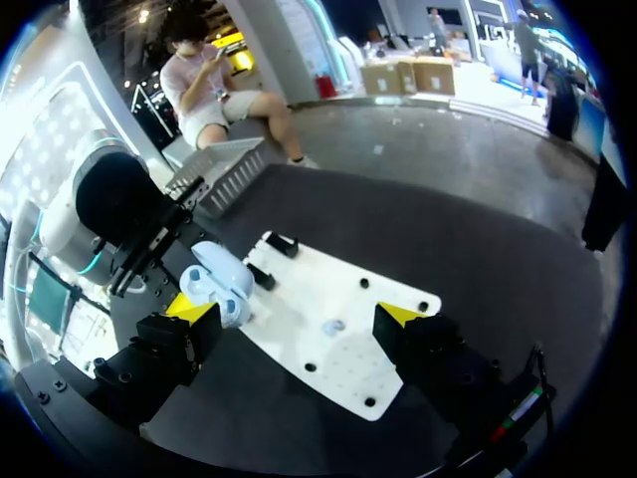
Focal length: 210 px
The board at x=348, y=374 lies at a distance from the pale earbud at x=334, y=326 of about 62 mm.
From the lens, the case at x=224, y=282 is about 118 mm away.
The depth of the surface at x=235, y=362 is 241 mm.
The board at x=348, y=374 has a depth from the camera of 188 mm.
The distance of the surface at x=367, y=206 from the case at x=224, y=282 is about 275 mm.
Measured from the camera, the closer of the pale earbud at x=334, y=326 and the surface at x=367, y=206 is the pale earbud at x=334, y=326.
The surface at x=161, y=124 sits 2971 mm from the camera.
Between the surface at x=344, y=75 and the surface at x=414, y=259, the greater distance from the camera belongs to the surface at x=344, y=75.
